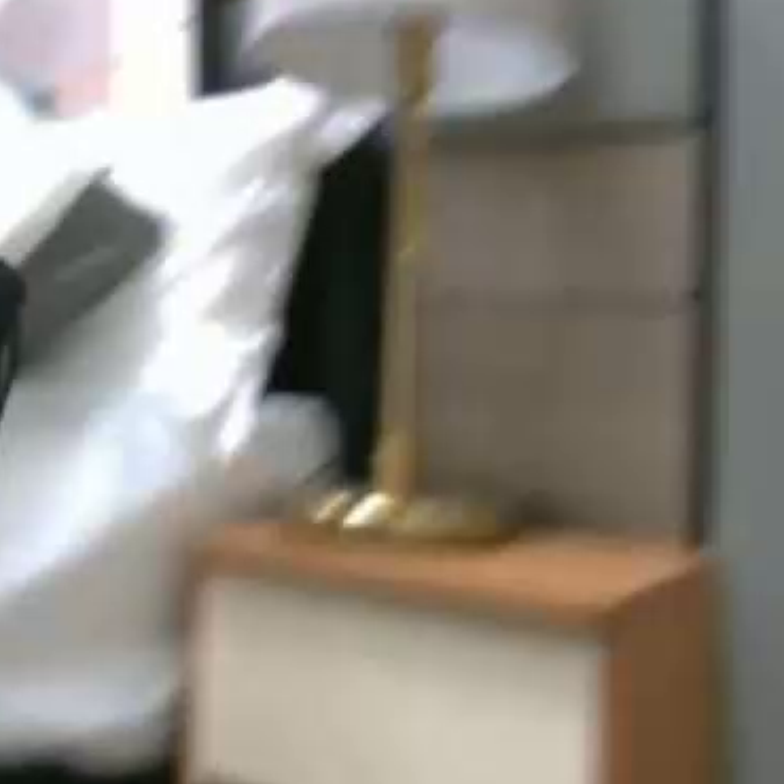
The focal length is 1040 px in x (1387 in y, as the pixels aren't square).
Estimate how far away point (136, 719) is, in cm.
86.8
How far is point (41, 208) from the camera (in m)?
0.832
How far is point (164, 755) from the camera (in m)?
0.944
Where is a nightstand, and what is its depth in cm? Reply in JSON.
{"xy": [454, 746], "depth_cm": 76.6}
